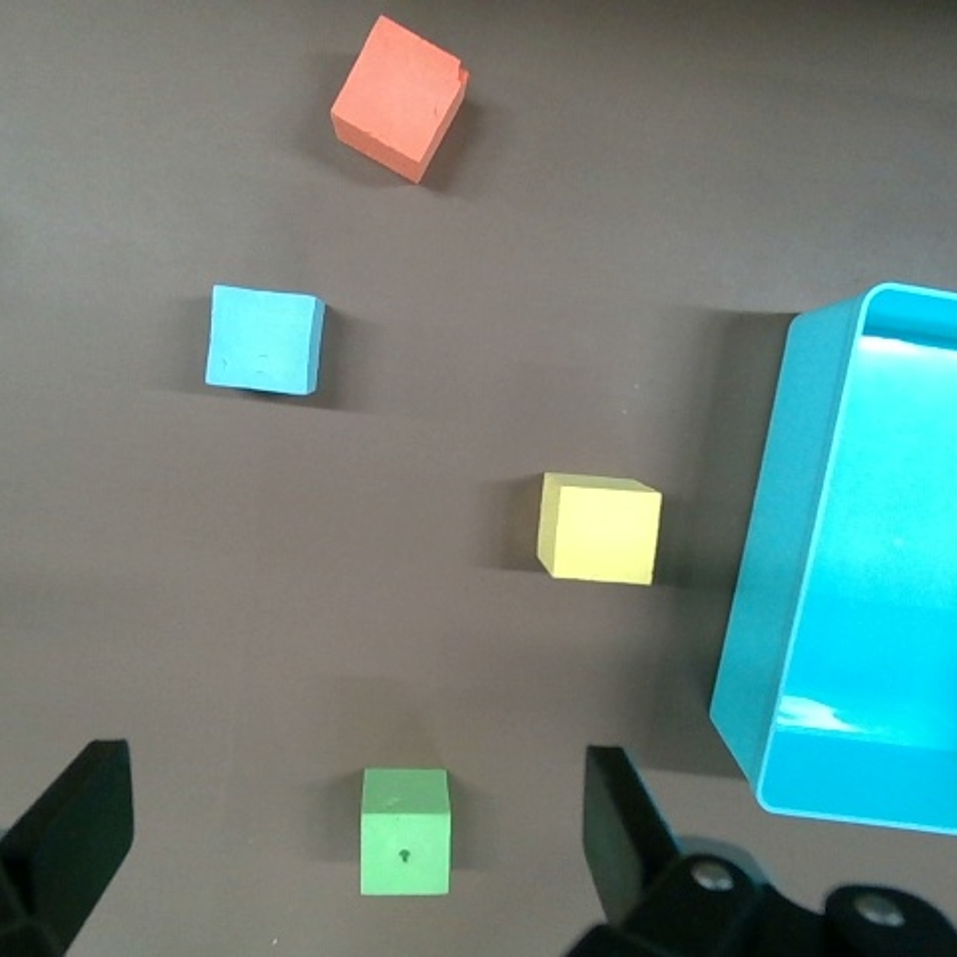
1. Quick one: is the block at (399, 100) under 30mm wide? Reply YES or NO.
NO
2. How far is it from the yellow cube at (599, 523) over to the block at (399, 100)?
280mm
3. depth of the yellow cube at (599, 523)
479mm
